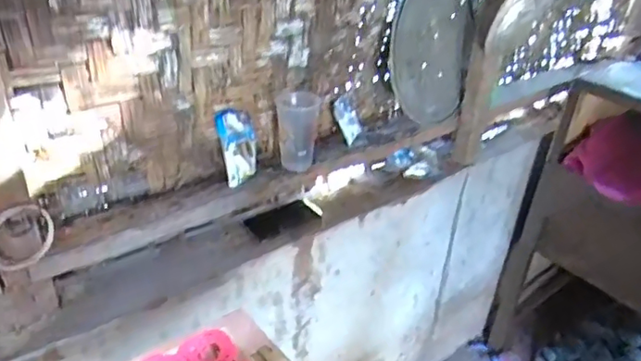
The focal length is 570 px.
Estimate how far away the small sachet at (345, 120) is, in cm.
119.5
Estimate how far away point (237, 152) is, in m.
1.00
